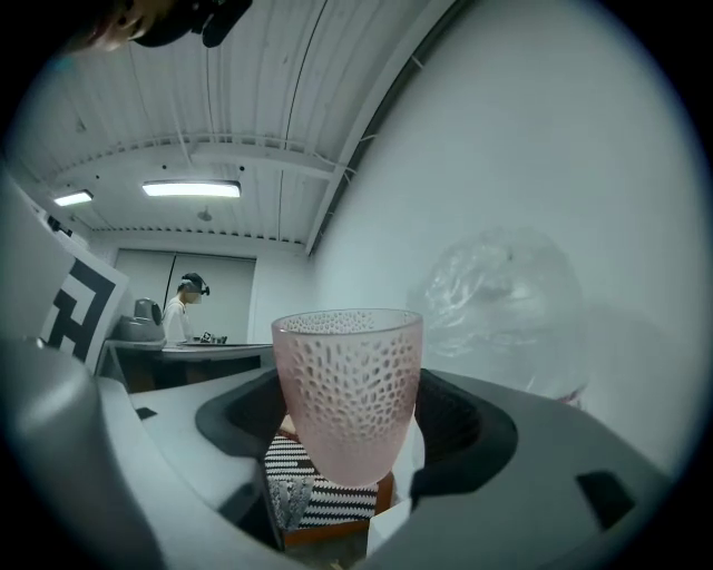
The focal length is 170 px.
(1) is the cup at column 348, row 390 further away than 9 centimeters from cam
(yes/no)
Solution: No.
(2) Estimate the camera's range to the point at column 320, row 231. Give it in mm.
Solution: 2482 millimeters from the camera.
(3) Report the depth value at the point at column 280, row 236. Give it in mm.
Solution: Somewhere near 2747 millimeters.
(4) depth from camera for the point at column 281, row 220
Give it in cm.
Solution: About 234.0 centimeters.
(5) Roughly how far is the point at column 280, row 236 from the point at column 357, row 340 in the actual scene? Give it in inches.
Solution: Close to 123.5 inches.
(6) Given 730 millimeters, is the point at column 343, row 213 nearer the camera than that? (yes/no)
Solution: No.
